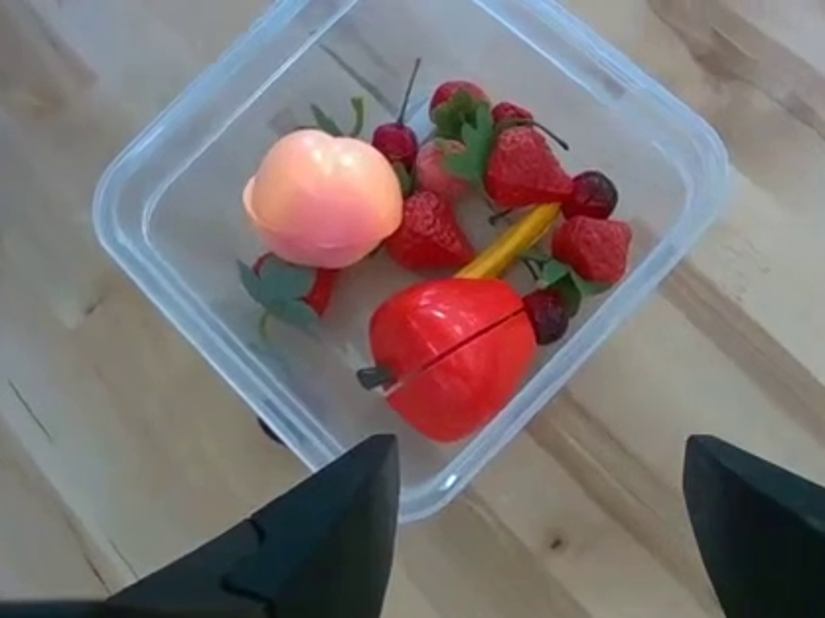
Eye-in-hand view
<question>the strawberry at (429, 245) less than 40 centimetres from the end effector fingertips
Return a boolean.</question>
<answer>True</answer>
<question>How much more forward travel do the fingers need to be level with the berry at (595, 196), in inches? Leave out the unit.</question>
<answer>6.6</answer>
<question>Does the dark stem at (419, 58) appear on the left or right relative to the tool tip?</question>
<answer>left</answer>
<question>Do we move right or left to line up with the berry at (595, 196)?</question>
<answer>right</answer>
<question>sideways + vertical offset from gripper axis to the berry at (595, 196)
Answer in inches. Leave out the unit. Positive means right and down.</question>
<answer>[1.1, -0.9]</answer>
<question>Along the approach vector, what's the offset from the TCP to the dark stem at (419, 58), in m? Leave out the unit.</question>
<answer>0.232</answer>
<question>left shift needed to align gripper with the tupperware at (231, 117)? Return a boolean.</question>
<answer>True</answer>
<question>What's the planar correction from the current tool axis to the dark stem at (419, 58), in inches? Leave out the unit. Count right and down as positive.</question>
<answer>[-1.9, -3.1]</answer>
